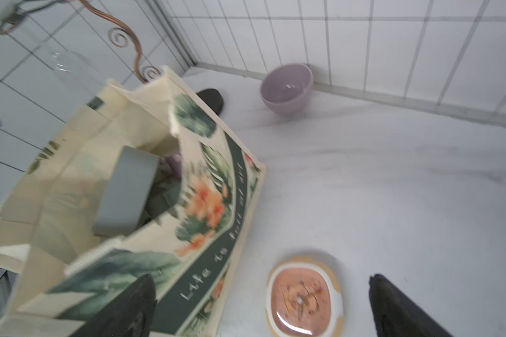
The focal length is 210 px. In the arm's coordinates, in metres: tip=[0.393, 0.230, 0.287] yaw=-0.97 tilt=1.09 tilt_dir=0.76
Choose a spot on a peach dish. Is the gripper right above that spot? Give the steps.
Peach dish: at (303, 298)
Spot straight below the gripper: (315, 309)
Error right in the picture ≈ -0.016 m
Error up in the picture ≈ 0.011 m
Picture right, in the arm's axes = (cos(yaw), sin(yaw)) = (cos(-0.97), sin(-0.97)) = (0.565, -0.825)
Picture up, in the arm's axes = (-sin(yaw), cos(yaw)) = (0.825, 0.565)
Move = error right × picture right + error up × picture up = -0.016 × (0.565, -0.825) + 0.011 × (0.825, 0.565) = (0.000, 0.019) m
New position = tip + move = (0.393, 0.230) + (0.000, 0.019) = (0.393, 0.249) m
Length of the move = √(0.000² + 0.019²) = 0.019 m
Lined up (within 0.02 m)? 0.019 < 0.02, so yes
